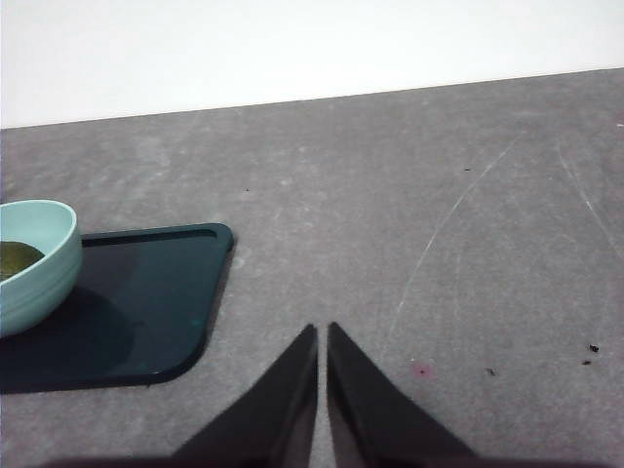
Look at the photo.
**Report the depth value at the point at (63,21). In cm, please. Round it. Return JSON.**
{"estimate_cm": 62}

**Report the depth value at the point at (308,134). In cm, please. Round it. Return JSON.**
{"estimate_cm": 56}

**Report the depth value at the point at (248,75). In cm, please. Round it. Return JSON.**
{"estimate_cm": 66}

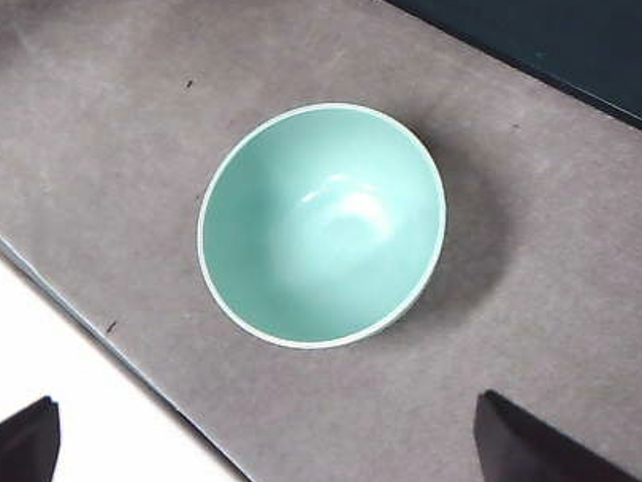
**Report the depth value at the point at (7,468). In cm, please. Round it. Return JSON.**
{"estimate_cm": 10}

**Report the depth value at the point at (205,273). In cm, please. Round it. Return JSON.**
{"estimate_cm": 34}

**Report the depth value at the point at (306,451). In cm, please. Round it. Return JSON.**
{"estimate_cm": 36}

